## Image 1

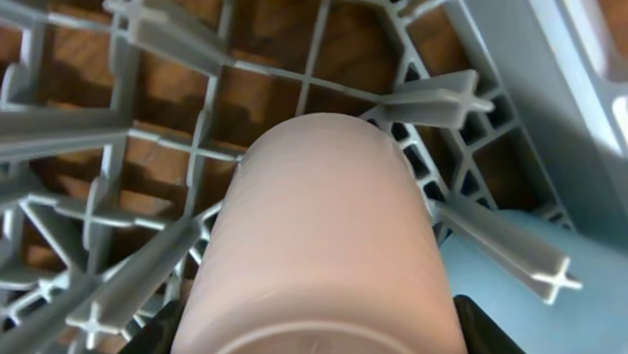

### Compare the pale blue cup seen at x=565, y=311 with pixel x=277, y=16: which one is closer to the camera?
pale blue cup seen at x=565, y=311

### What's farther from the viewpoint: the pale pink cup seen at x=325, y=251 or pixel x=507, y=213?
pixel x=507, y=213

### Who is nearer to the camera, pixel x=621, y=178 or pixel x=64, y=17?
pixel x=621, y=178

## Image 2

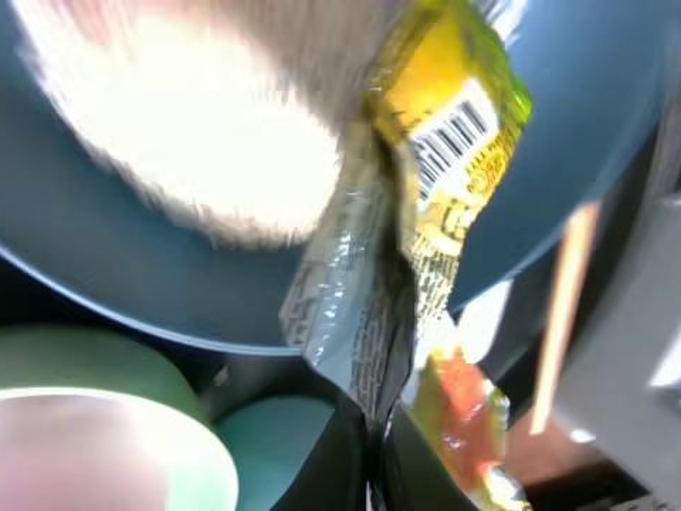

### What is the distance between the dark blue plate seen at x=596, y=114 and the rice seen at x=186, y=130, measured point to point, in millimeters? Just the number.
141

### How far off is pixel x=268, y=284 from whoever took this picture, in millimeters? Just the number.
168

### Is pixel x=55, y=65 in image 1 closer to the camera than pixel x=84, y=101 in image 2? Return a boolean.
false

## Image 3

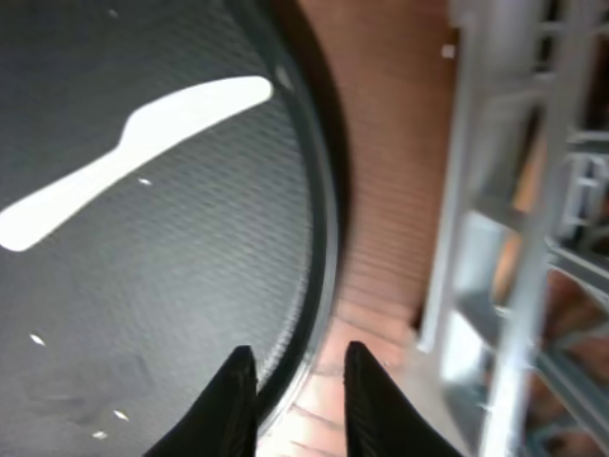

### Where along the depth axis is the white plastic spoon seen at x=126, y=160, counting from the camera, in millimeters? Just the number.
216

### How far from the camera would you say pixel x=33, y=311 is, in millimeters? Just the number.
242

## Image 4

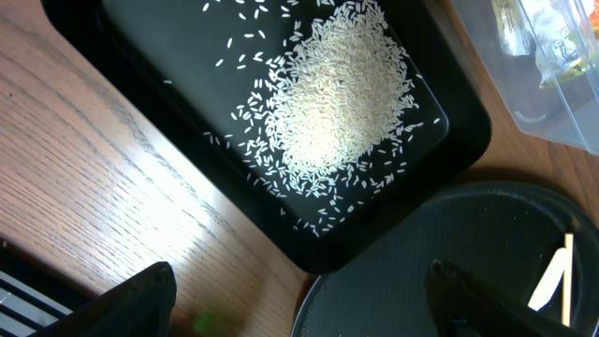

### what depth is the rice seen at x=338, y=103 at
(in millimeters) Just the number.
251

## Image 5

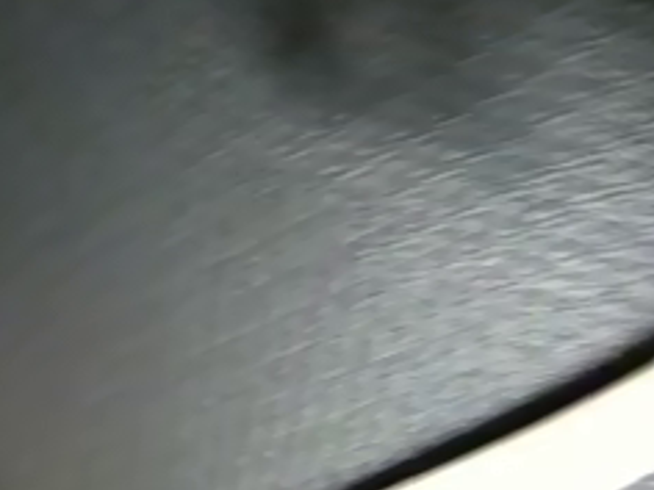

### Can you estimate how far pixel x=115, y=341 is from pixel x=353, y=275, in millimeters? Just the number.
55

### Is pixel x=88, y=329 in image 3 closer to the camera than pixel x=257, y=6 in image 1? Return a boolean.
false

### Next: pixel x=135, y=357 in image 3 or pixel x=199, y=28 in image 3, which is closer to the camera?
pixel x=199, y=28 in image 3

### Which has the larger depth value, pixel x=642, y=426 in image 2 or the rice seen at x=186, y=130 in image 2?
pixel x=642, y=426 in image 2

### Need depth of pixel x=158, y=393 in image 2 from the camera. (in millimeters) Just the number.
152

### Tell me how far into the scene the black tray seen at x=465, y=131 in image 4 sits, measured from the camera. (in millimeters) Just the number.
260

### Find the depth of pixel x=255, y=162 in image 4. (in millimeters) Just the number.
255

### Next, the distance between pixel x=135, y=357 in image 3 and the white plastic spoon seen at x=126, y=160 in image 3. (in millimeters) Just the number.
115

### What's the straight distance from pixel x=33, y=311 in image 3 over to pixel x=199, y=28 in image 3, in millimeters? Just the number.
189

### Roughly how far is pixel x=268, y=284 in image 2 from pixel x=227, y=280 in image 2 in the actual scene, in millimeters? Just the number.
15

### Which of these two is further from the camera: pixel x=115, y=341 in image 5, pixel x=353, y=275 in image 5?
pixel x=115, y=341 in image 5

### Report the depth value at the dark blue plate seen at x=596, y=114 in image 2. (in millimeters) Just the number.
158

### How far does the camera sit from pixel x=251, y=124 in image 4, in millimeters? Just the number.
246

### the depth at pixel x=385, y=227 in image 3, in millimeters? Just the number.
214

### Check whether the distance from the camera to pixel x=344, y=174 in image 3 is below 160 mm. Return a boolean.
false

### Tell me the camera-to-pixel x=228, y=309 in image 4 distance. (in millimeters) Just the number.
298

